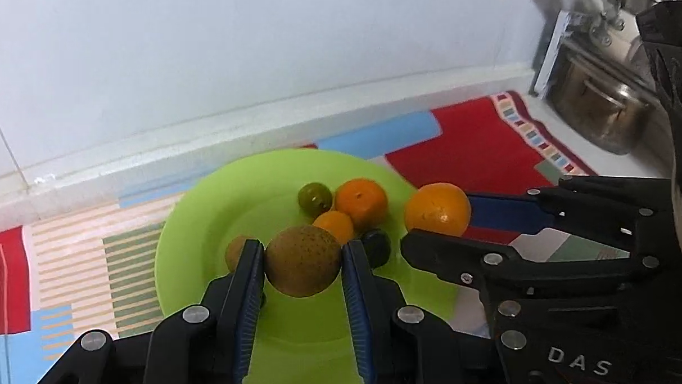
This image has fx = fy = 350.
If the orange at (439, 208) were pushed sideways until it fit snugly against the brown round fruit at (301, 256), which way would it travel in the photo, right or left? left
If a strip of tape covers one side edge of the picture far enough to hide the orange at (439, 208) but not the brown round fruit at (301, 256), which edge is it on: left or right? right
